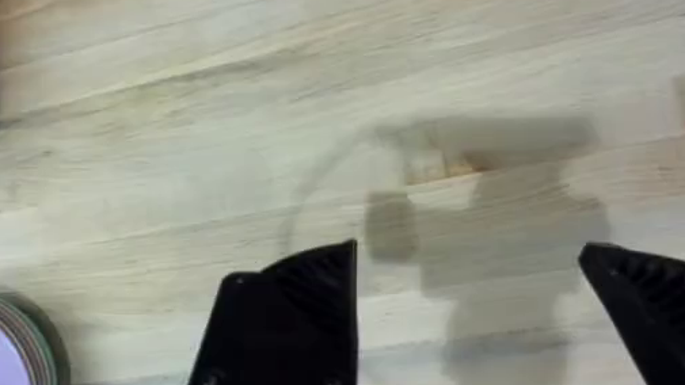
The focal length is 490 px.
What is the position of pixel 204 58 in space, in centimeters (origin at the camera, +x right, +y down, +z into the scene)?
(-12.6, -12.2, 46.5)

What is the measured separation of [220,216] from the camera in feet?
1.525

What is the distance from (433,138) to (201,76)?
220 mm

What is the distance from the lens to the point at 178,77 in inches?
18.53

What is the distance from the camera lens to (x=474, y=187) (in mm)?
416

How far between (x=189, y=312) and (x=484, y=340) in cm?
27.6

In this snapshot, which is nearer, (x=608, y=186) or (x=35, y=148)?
(x=608, y=186)

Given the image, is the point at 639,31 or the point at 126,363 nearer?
the point at 639,31

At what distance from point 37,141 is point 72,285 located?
0.147m

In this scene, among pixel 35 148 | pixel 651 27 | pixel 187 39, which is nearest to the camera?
pixel 651 27

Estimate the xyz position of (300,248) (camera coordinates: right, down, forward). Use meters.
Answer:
(-0.038, 0.051, 0.448)

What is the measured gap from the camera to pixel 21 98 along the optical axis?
0.507 metres

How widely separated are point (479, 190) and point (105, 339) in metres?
0.390

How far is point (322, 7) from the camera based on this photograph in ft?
1.447

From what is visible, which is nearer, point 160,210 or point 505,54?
point 505,54

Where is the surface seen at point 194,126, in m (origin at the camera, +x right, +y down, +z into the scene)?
(-0.137, -0.061, 0.468)

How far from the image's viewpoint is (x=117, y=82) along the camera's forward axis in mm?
484

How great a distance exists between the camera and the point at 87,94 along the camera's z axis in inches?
19.33

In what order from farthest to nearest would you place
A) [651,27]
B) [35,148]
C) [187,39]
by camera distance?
[35,148] → [187,39] → [651,27]

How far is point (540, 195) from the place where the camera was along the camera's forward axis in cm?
40.5

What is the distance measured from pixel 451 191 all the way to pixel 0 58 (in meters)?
0.461

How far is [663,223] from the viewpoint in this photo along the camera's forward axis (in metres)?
0.385

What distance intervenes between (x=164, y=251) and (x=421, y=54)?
29.8 centimetres
